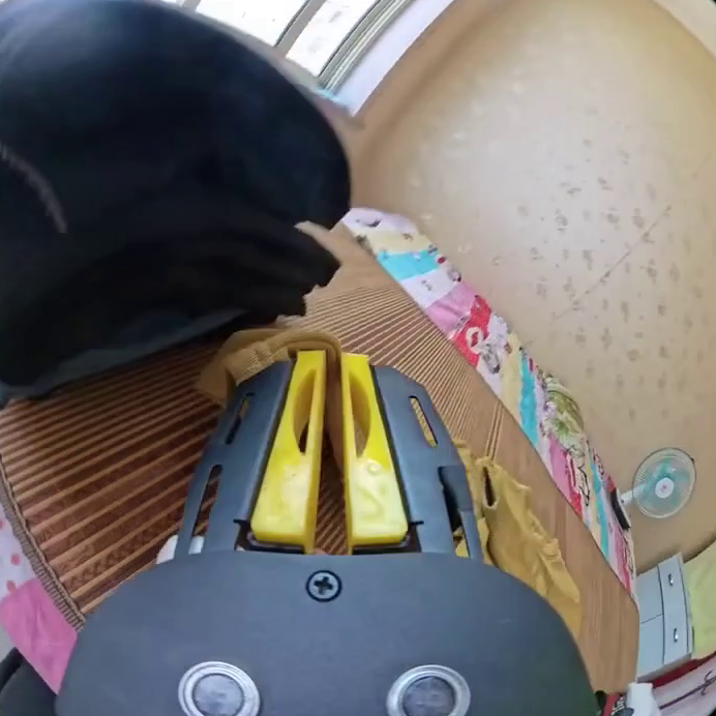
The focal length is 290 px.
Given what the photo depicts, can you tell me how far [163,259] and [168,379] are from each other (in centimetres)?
20.3

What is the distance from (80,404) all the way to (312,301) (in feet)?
1.57

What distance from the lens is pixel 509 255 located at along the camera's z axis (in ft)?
5.37

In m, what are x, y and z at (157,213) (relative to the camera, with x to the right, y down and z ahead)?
(-0.133, -0.098, 0.154)

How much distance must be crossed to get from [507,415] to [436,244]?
1.29 metres

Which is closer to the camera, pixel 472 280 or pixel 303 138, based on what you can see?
pixel 303 138

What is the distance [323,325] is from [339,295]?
0.484 ft

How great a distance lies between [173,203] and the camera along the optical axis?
0.16 metres

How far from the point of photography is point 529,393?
1311mm

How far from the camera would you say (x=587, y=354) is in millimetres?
1560

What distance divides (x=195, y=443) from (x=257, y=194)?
0.921 feet

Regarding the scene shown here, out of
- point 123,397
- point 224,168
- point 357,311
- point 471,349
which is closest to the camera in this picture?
point 224,168

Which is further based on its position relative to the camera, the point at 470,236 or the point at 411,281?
the point at 470,236

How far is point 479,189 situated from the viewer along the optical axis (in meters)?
1.58

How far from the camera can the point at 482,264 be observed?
1.74 metres

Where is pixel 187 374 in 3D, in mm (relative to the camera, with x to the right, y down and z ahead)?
(-225, 21, 348)

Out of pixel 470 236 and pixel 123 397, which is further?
pixel 470 236

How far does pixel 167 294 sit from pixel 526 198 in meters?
1.96

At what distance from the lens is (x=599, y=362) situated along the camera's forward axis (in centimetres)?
152.9

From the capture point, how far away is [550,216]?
1.43 metres

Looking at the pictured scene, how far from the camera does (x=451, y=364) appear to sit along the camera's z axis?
0.89 metres

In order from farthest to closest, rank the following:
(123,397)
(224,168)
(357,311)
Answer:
(357,311), (123,397), (224,168)

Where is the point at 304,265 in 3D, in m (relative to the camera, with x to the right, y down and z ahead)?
(-0.070, -0.124, 0.375)
